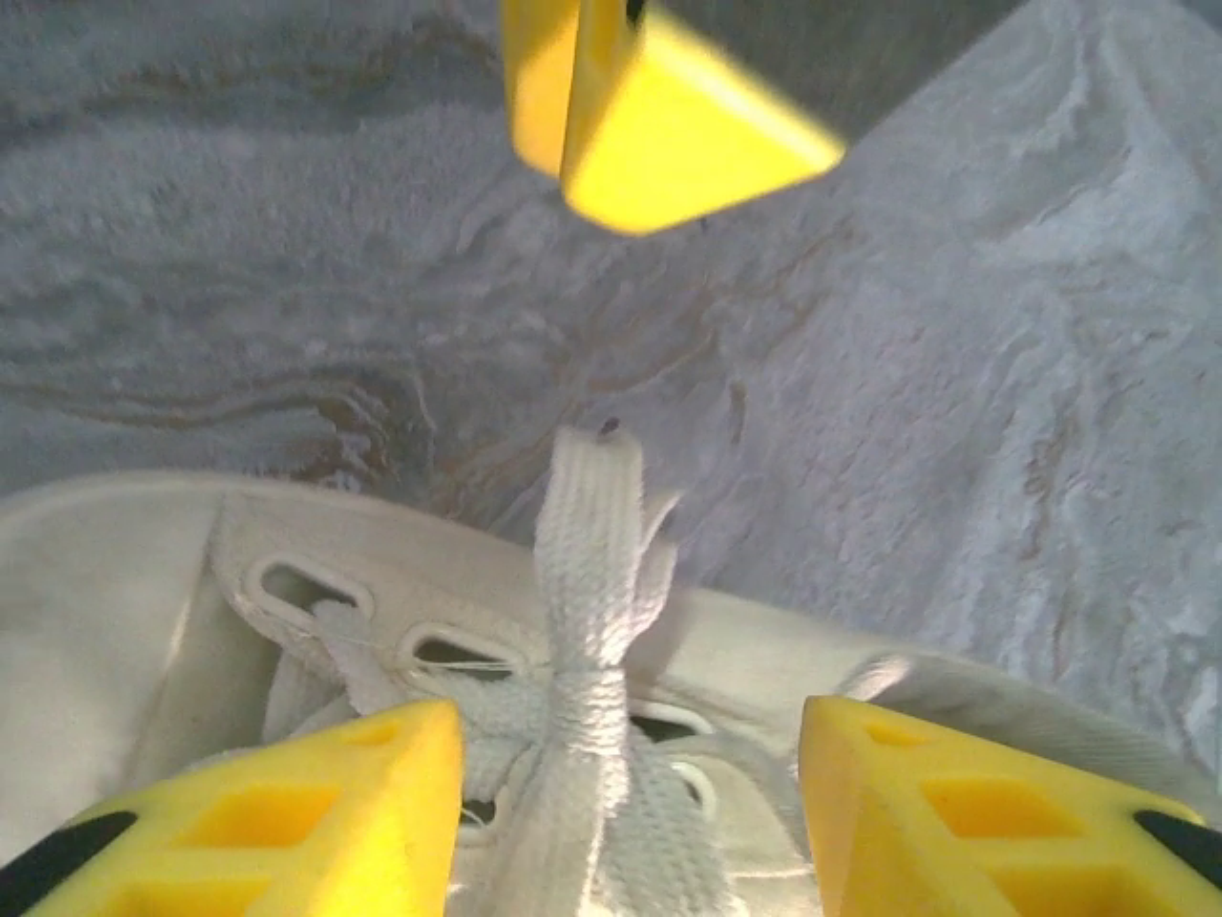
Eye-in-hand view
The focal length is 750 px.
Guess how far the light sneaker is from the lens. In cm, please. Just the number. 11.2
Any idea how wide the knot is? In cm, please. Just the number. 1.1
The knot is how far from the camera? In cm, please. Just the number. 10.4
